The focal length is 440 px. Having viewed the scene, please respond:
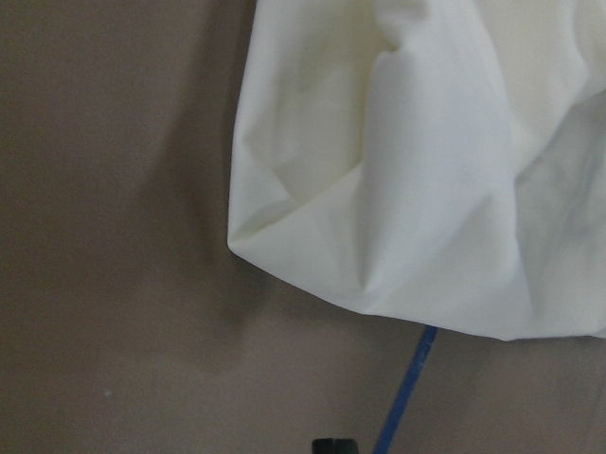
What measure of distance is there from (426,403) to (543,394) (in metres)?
0.121

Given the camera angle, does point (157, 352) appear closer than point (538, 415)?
Yes

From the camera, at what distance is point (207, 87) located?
0.185m

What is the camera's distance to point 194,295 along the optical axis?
0.613ft

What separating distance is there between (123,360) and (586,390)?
352 millimetres

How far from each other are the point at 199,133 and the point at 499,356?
0.234m

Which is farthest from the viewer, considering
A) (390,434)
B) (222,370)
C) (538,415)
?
(538,415)

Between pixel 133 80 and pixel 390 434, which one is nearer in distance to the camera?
pixel 133 80

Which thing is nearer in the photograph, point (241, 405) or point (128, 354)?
point (128, 354)

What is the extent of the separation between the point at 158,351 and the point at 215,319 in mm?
26

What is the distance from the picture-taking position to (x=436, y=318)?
0.823ft

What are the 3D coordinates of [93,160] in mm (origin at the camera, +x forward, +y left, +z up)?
(166, 79, 26)

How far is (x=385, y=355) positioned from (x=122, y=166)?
163 mm

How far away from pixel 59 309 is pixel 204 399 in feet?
0.234

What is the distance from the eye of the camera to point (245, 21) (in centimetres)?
19.1

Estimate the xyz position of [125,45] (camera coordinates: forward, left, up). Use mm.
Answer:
(169, 68, 71)

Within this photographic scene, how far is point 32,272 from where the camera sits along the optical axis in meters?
0.159

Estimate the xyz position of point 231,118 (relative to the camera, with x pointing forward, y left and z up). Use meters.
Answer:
(0.190, 0.031, 0.048)

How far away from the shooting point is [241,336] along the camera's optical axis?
7.82 inches

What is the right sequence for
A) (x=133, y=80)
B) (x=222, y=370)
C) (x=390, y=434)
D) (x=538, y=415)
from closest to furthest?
(x=133, y=80)
(x=222, y=370)
(x=390, y=434)
(x=538, y=415)

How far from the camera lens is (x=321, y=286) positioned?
0.692 feet

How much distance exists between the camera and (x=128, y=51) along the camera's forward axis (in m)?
0.170

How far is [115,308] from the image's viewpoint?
17.2 cm
